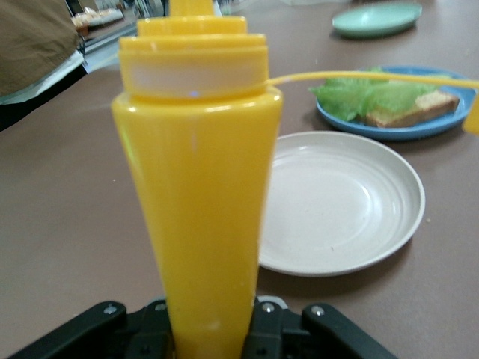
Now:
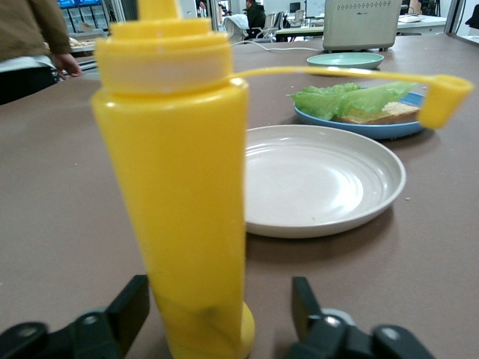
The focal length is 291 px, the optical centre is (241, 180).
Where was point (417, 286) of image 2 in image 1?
[425, 327]
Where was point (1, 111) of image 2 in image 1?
[40, 114]
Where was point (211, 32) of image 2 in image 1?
moved
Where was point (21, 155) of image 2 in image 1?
[66, 171]
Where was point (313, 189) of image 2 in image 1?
[334, 212]
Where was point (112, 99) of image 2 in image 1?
moved
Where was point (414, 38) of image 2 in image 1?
out of view
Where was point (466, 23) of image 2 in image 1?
out of view
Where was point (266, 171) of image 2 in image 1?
[288, 189]
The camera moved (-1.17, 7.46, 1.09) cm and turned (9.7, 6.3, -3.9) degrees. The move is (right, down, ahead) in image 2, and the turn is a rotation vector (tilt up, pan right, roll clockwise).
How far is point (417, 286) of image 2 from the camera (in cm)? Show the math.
In image 1: (425, 327)
Lens distortion: small
Without the rotation = (425, 327) rotated by (-9.7, -6.3, 3.9) degrees = (388, 395)
Shift in y = 395 - 286 = 109 px
Pixels from centre = 395 - 180 = 215 px
Depth = (focal length * move down - pixels from centre * move ahead) / shift = (291 * 7.46 - 215 * 1.09) / 109 = (2170.86 - 234.35) / 109 = 1936.51 / 109 = 17.8 cm
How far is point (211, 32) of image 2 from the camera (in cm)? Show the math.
In image 1: it moved, so can't triangulate
Estimated depth ≈ 7.8 cm
